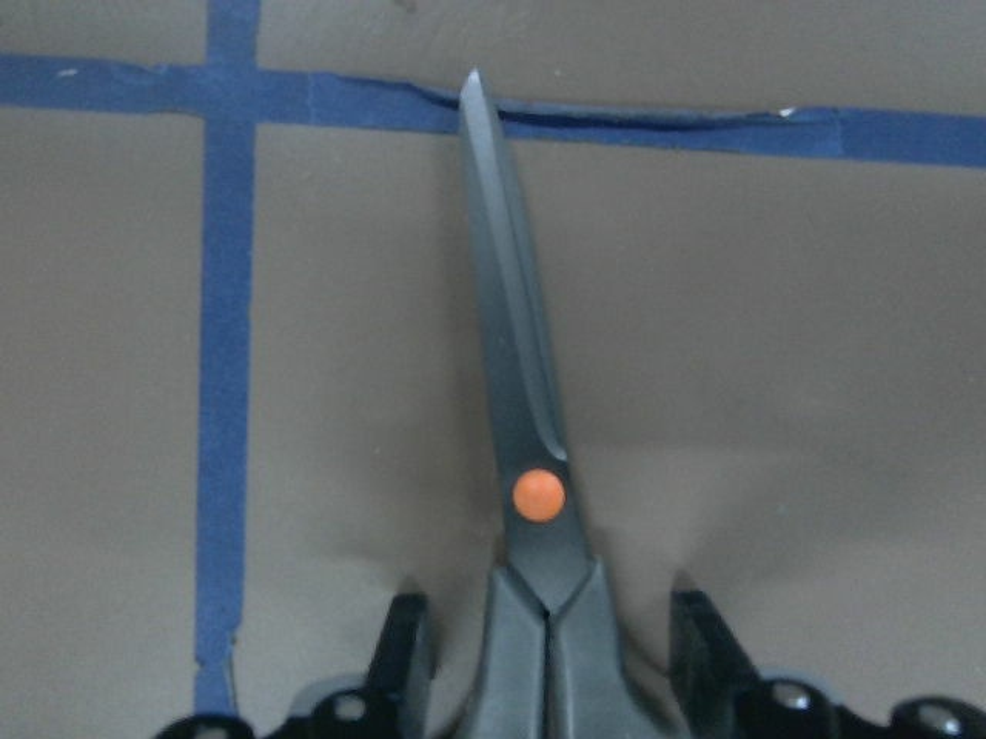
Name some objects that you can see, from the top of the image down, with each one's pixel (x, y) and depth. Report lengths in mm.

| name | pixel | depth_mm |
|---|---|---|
| blue tape | [233, 96] | 140 |
| gray scissors | [552, 664] | 144 |

